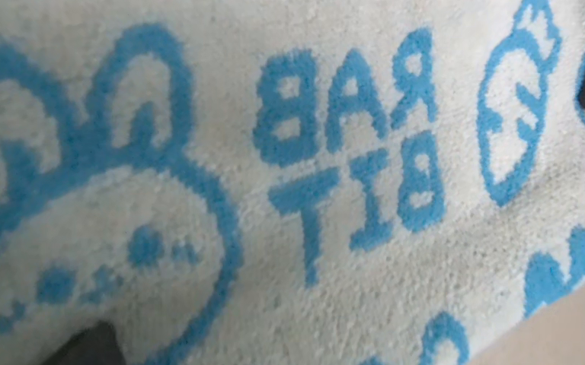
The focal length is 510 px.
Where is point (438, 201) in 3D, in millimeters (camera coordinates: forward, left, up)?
(138, -40, -4)

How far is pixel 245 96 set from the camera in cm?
10.6

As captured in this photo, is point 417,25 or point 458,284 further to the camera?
point 458,284

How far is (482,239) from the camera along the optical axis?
0.479ft

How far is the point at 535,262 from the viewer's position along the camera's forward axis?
15.3 cm

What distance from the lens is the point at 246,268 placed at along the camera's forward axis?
0.11 m

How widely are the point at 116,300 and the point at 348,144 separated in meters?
0.06

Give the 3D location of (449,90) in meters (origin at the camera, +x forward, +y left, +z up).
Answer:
(0.132, -0.042, 0.023)

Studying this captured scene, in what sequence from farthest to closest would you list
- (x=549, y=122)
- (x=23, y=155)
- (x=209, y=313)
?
1. (x=549, y=122)
2. (x=209, y=313)
3. (x=23, y=155)

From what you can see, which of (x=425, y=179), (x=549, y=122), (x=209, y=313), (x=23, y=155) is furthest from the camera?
(x=549, y=122)

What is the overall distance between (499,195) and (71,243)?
0.11m

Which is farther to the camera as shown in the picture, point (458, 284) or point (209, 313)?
point (458, 284)

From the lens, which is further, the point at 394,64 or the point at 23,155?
the point at 394,64

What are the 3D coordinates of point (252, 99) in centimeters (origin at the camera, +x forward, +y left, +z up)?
(10.6, 0.8, 1.6)

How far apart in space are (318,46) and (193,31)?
2.7 centimetres

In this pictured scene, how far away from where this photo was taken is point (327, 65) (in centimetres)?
11.2

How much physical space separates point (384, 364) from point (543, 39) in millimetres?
99

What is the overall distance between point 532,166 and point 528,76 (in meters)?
0.03

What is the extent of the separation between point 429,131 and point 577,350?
14.0cm

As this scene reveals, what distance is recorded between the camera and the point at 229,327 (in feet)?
0.37

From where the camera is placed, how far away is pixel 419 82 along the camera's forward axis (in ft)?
0.41

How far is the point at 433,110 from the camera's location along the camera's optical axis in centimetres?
13.1

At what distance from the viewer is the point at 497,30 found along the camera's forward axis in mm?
135
